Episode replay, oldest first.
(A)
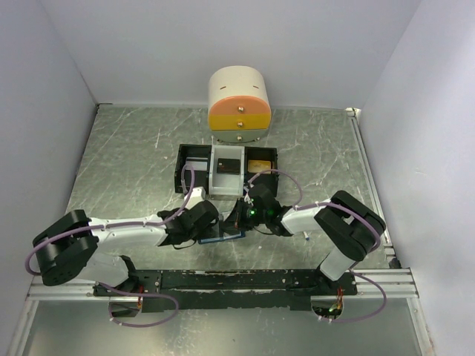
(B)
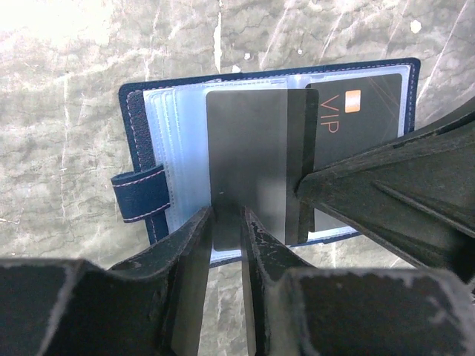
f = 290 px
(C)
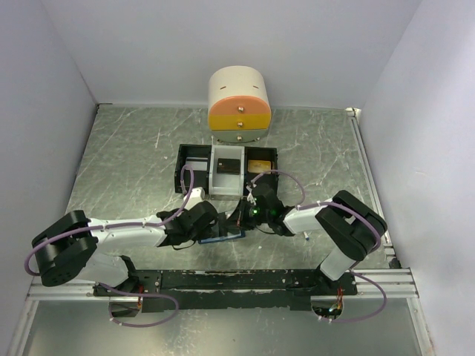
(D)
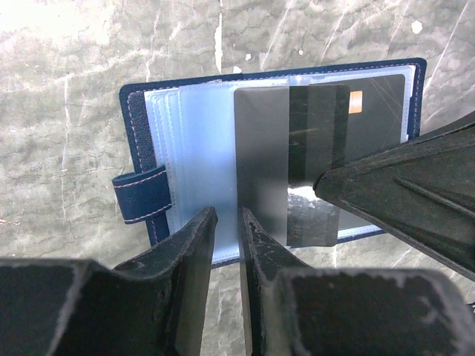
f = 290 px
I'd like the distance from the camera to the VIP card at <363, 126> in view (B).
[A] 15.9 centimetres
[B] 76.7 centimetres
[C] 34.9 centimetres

[A] 15.9 centimetres

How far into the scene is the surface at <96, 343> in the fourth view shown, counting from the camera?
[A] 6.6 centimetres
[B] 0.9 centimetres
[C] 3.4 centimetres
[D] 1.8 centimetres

[C] 3.4 centimetres

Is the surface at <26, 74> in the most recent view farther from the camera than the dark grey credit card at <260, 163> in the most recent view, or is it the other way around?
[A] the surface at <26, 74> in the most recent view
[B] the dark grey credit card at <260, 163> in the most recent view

[B] the dark grey credit card at <260, 163> in the most recent view

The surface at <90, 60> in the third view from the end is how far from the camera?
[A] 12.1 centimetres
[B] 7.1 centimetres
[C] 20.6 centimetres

[A] 12.1 centimetres

